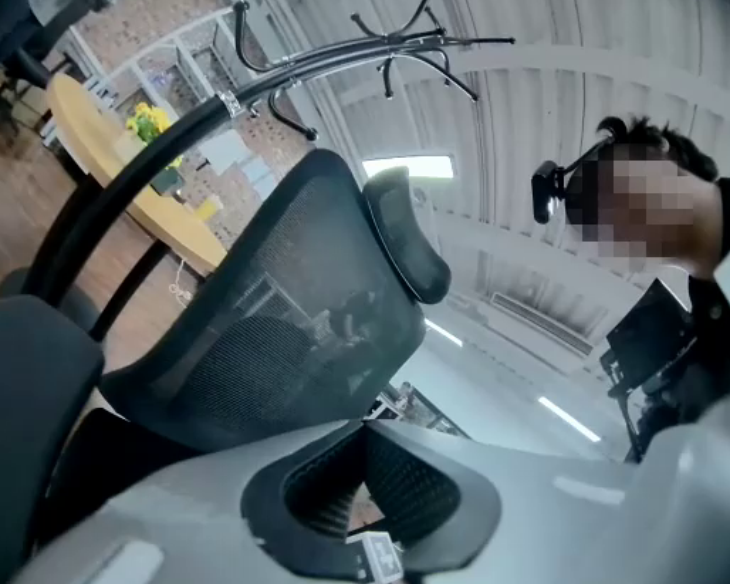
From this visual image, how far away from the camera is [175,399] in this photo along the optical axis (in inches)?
8.11

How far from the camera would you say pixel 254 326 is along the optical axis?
0.902ft

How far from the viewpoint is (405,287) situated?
1.665 ft

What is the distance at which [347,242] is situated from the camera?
0.378m

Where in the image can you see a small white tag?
(377, 556)

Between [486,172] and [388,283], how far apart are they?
197.6 cm

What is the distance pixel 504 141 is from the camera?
1405mm

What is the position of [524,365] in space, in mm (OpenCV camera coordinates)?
(2351, 1038, 2631)

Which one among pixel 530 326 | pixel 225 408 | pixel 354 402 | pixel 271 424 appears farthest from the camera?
pixel 530 326

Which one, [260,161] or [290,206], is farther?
[260,161]

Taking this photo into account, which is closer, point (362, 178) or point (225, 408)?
point (225, 408)

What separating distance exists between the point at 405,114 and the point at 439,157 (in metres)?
0.780

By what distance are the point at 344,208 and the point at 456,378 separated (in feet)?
13.179

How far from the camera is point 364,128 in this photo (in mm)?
2242

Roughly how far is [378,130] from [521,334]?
288.7 centimetres

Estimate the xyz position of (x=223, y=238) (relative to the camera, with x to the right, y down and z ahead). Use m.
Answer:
(-1.626, -0.652, 2.194)

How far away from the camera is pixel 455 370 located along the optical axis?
12.077ft

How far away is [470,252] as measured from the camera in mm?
2455
